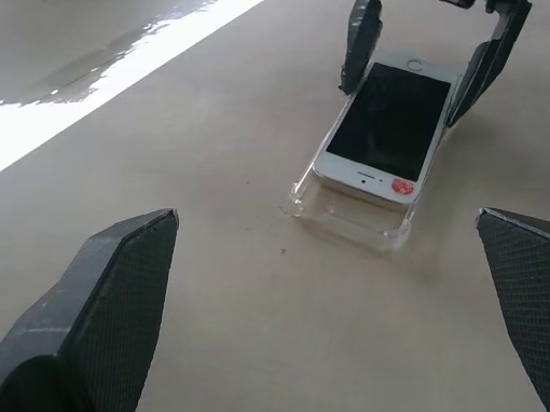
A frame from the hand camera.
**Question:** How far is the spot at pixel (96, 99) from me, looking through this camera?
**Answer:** 265mm

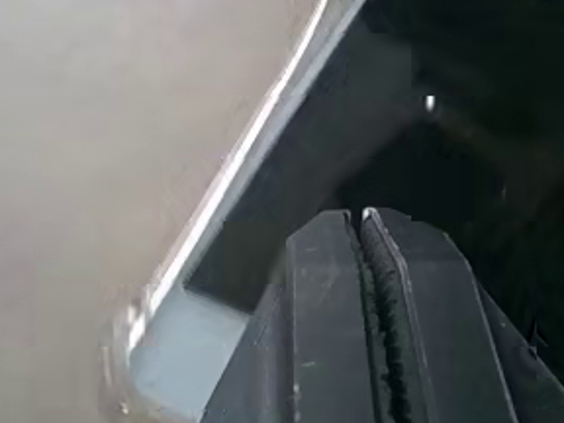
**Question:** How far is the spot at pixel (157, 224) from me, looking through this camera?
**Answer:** 118mm

